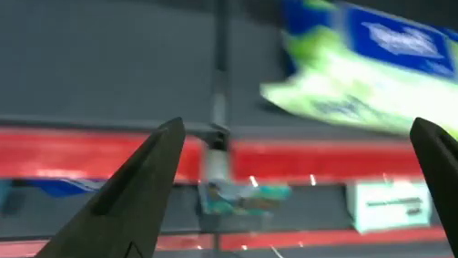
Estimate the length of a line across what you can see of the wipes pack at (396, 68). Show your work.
Actual size ≈ 10.0 cm
Edge pixels: (383, 130), (408, 20)
Size in pixels = √((408 − 383)² + (130 − 20)²) = 113 px
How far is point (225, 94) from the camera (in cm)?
25.8
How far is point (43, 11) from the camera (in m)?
0.257
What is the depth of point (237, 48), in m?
0.285
